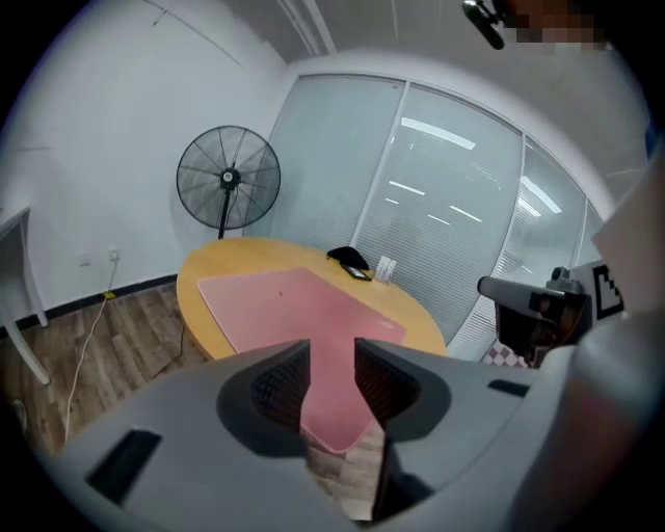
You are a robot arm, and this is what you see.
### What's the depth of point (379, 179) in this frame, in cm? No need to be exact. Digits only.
98

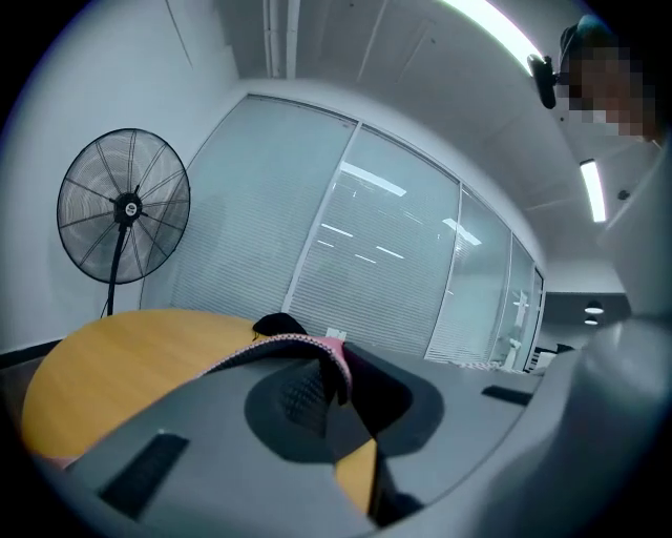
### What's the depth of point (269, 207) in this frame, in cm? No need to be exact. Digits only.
86

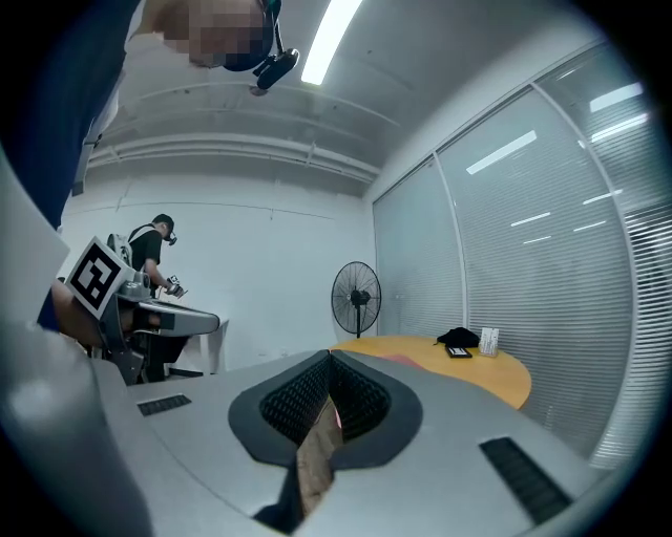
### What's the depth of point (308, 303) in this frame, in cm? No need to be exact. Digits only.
177

